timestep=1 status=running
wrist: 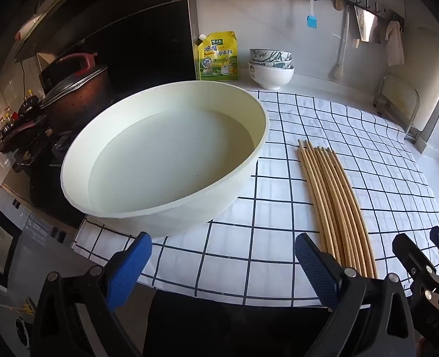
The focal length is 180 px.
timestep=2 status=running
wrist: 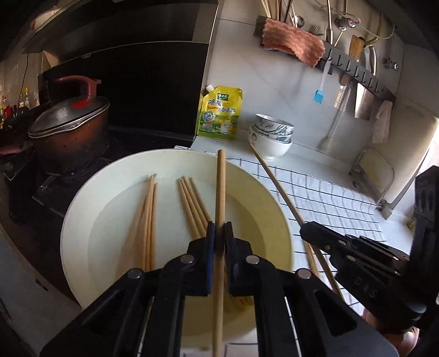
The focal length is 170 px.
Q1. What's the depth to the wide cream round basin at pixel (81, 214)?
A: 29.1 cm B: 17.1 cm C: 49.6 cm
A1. B

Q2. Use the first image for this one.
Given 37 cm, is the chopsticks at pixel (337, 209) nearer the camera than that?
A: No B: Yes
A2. B

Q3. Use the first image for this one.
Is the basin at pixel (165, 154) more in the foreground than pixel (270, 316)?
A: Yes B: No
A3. B

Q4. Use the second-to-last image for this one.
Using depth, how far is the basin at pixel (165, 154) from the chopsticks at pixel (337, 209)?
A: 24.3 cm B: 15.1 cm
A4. A

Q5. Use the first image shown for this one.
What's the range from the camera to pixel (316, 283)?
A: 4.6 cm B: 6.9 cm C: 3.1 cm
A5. B

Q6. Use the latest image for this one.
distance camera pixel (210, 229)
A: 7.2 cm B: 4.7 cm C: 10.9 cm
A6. C

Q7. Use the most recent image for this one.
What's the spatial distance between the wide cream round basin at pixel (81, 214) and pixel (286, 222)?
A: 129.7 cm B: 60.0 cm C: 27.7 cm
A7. C

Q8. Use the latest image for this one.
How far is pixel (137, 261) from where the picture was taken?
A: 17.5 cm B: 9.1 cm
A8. A

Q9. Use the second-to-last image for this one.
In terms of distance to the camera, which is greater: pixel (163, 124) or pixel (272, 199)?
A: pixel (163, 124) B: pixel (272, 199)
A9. A

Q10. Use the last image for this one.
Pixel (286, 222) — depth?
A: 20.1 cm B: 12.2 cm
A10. A

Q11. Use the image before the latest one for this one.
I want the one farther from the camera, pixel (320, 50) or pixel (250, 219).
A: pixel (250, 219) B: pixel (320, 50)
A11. B

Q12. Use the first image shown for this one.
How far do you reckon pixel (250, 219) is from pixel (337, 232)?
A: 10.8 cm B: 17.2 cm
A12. A

